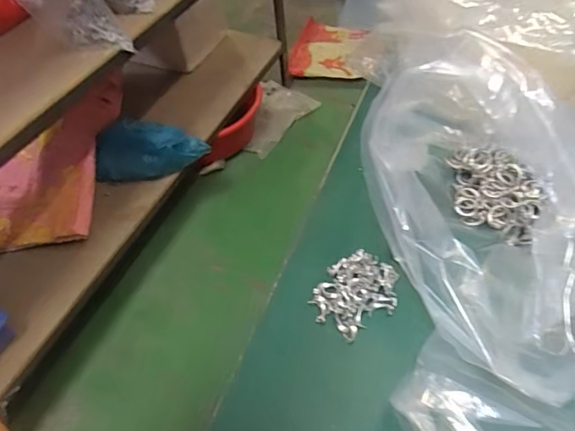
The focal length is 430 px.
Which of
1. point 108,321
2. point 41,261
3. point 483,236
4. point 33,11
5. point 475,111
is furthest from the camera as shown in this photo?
point 108,321

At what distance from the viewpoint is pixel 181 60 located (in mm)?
1518

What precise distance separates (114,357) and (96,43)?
74.0cm

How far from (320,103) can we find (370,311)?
138.0 cm

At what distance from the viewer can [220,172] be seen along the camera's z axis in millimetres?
1440

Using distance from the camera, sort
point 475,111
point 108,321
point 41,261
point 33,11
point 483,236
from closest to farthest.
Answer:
point 483,236 → point 475,111 → point 33,11 → point 41,261 → point 108,321

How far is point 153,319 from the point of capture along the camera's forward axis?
1.19m

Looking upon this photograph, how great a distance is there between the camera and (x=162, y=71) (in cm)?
147.0

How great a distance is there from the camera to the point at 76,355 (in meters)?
1.12

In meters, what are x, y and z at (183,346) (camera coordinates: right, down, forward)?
(-0.270, 0.343, 1.158)

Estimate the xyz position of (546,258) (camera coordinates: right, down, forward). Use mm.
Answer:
(158, 26, 257)

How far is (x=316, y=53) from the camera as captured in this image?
175.1 cm

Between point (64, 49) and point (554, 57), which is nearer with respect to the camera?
point (554, 57)

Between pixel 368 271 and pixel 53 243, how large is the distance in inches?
36.50

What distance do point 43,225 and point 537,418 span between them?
1.11 m

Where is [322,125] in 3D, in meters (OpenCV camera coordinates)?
(0.132, -0.334, 1.597)

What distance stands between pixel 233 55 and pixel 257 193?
0.53 meters

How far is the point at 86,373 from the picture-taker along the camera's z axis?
3.592 feet

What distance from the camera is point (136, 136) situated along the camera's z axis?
1112mm

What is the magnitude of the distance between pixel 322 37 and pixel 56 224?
1.42 metres

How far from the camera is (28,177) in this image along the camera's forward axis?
3.926 feet

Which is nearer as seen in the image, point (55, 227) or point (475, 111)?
point (475, 111)

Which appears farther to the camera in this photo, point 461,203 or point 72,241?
point 72,241
